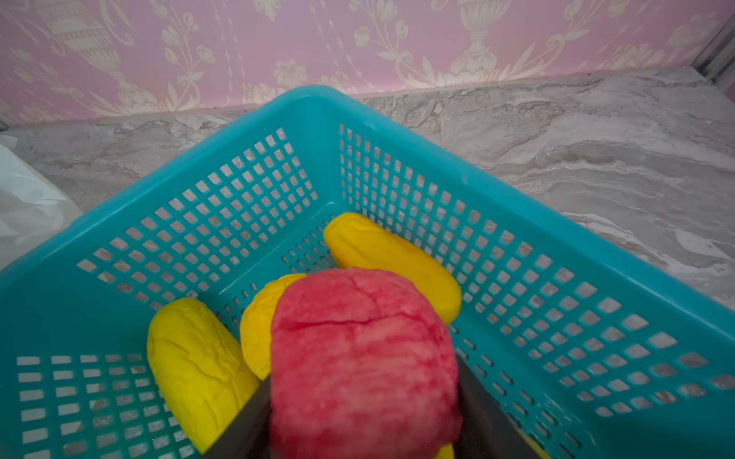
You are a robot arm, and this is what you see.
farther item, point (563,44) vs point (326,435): point (563,44)
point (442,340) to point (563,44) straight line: 0.475 m
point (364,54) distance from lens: 0.390 m
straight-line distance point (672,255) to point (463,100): 0.275 m
